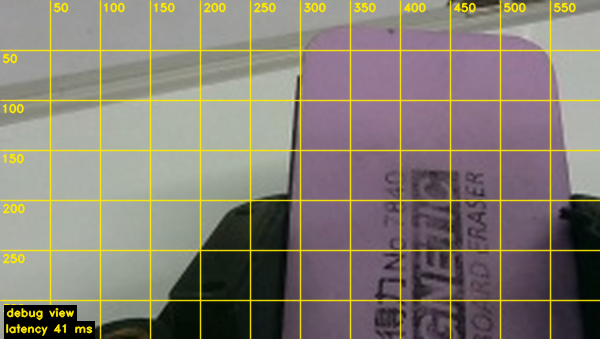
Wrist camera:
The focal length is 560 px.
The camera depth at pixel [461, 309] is 8cm.
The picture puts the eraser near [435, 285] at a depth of 8cm.
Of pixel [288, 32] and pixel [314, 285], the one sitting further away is pixel [288, 32].
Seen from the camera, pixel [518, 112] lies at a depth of 9cm.
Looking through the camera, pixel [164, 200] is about 20cm away.
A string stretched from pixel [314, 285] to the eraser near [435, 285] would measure 2cm.
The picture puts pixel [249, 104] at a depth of 22cm.
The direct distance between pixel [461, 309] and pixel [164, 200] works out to 14cm.
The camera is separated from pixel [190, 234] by 19cm.
